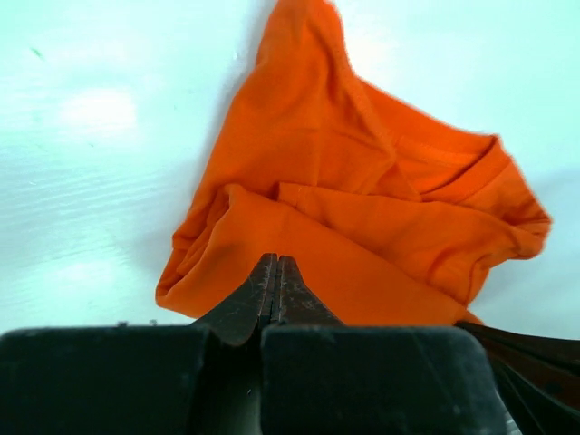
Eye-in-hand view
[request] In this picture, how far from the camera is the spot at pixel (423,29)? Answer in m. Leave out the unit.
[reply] 0.213
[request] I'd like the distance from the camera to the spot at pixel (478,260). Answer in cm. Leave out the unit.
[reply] 26.5
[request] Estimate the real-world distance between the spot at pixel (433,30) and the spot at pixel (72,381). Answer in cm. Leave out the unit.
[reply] 25.0
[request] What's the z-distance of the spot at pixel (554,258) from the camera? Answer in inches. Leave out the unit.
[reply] 12.2
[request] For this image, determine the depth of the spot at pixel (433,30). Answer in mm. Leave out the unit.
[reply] 215
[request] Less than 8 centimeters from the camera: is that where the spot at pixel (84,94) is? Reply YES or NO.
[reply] NO
